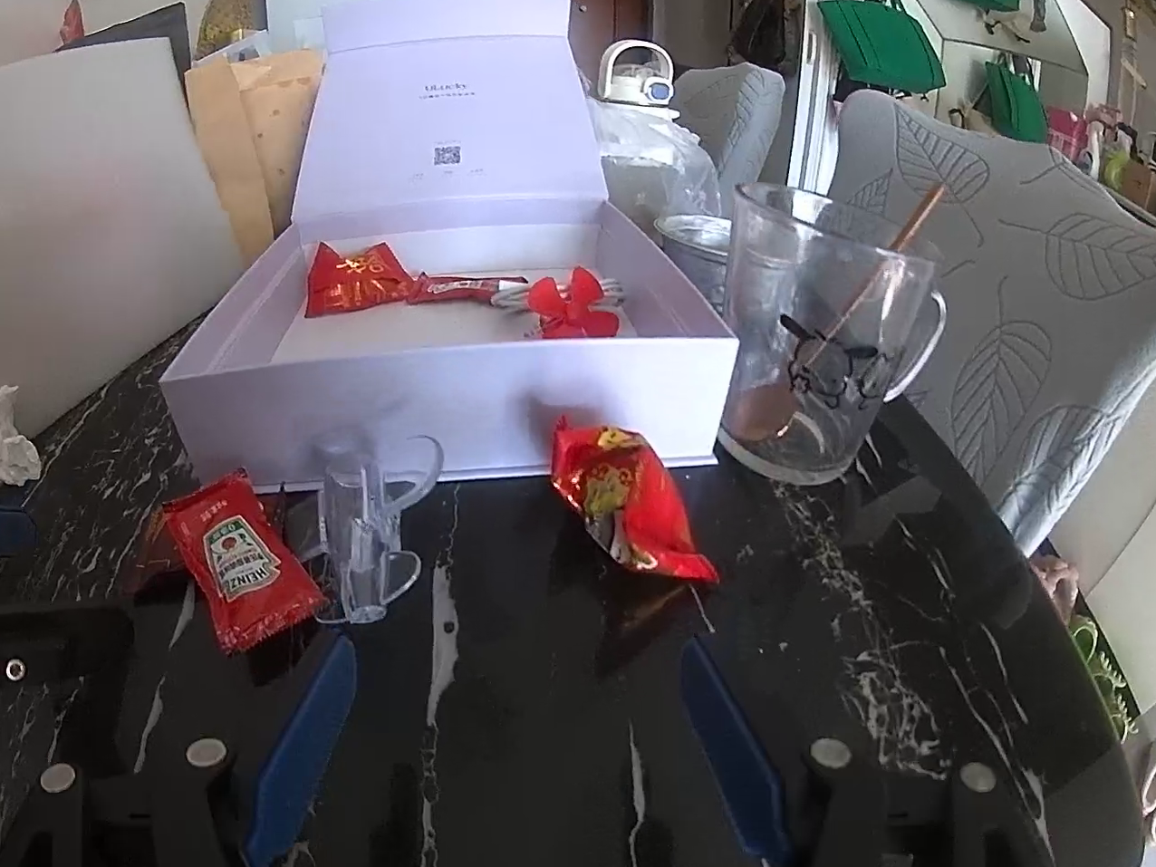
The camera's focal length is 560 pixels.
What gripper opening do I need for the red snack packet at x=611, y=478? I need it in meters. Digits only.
0.033

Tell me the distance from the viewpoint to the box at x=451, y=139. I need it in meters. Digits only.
0.354

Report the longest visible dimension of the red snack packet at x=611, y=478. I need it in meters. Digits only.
0.061

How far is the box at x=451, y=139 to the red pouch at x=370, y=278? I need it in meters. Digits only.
0.136

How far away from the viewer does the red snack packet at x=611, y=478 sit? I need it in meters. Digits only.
0.178

